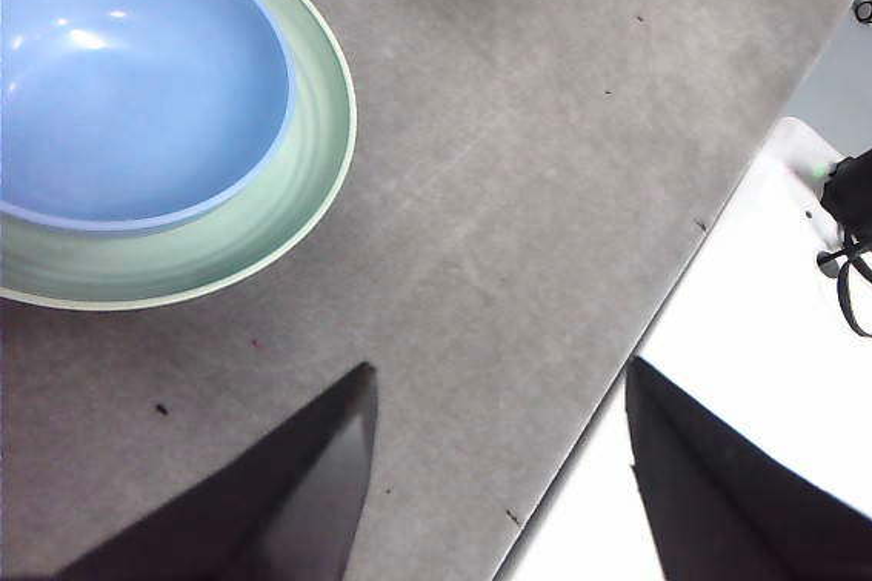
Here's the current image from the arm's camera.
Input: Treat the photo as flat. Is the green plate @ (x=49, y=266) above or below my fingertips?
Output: above
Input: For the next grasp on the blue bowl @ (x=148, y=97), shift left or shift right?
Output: left
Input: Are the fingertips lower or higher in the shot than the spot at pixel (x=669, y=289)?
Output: lower
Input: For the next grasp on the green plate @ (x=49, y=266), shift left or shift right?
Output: left
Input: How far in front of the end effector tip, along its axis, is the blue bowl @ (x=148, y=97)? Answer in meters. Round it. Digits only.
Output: 0.20
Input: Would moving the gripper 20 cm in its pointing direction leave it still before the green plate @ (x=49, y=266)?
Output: no
